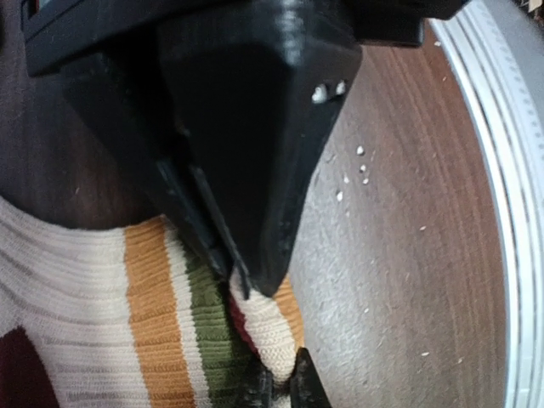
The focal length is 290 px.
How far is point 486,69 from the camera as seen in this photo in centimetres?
17.2

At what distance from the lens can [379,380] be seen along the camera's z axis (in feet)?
0.368

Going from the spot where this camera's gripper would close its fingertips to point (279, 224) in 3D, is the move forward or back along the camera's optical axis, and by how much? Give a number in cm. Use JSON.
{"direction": "back", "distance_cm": 3.3}

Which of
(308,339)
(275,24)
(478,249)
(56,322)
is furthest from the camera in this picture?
(478,249)

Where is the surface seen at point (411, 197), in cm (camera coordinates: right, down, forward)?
(6.4, -0.7, 12.9)

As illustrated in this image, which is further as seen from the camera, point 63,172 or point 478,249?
point 478,249

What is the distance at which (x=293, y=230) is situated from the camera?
0.087 m

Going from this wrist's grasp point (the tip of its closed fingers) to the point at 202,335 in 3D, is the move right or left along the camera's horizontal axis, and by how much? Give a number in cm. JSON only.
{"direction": "left", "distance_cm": 2.7}

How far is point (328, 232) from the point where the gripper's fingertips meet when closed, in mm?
53

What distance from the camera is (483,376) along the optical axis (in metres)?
0.133

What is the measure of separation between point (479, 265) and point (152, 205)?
0.173 metres

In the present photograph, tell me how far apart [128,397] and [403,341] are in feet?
0.393

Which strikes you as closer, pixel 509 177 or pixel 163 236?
pixel 163 236

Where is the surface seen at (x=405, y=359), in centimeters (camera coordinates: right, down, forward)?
(6.1, 7.2, 11.7)

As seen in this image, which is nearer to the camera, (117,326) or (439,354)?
(117,326)

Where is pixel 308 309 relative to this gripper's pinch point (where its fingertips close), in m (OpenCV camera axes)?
(0.010, -0.015, 0.014)

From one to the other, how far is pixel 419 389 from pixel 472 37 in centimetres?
26.5

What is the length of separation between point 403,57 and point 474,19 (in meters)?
0.146

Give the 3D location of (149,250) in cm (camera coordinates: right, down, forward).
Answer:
(-4.4, 1.3, 8.9)

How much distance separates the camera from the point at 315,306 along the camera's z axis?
10.8 centimetres

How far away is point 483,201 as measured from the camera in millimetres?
146

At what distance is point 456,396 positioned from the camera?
126 mm

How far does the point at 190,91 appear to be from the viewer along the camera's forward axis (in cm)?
3.5

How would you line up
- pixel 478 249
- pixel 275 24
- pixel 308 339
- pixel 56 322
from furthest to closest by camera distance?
pixel 478 249 > pixel 308 339 > pixel 56 322 > pixel 275 24

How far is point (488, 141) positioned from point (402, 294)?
12.7 cm

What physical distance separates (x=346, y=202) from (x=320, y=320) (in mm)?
49

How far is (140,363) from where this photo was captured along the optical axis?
82 millimetres
